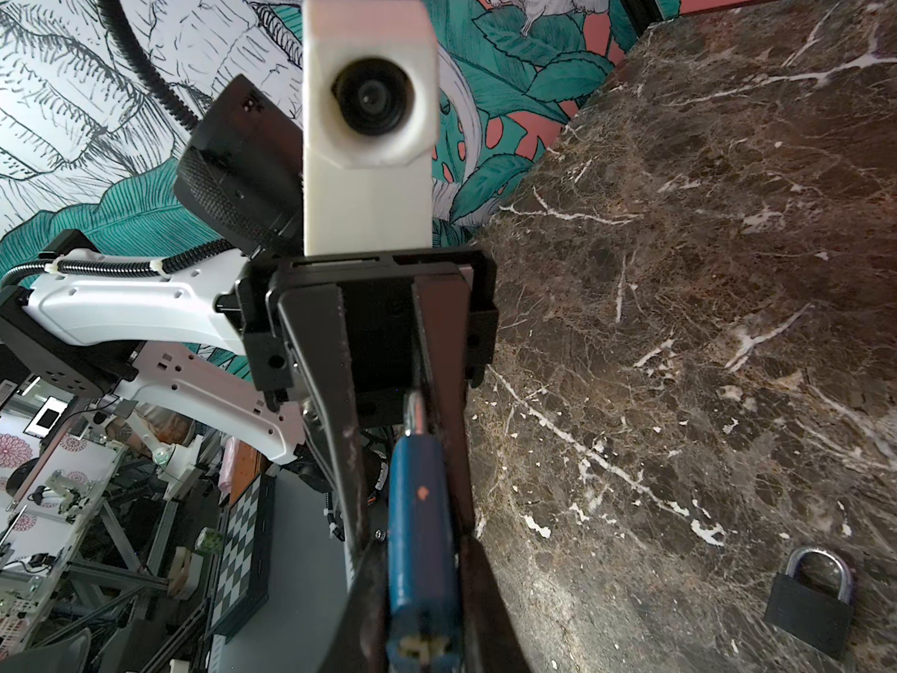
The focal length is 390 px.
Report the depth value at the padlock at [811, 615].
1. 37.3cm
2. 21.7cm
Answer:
2.
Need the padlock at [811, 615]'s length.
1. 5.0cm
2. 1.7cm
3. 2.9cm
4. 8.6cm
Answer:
1.
